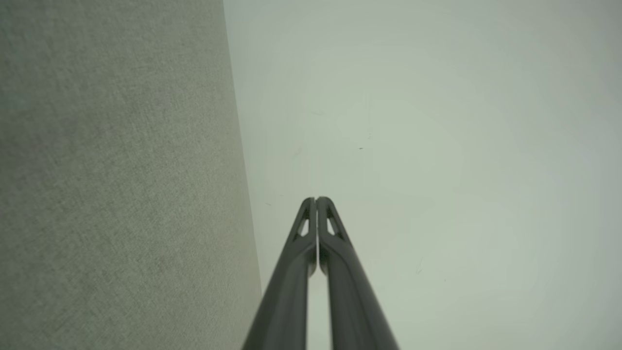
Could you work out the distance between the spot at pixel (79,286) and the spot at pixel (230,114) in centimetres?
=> 24.4
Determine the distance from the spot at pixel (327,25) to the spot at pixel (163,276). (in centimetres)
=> 47.8
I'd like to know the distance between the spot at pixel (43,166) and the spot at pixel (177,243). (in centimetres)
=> 11.9
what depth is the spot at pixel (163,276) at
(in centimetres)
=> 18.1
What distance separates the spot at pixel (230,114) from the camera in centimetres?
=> 32.4
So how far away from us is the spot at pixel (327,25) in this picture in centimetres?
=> 46.0
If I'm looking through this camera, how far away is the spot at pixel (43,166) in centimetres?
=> 10.1
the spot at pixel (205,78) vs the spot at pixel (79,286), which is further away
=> spot at pixel (205,78)
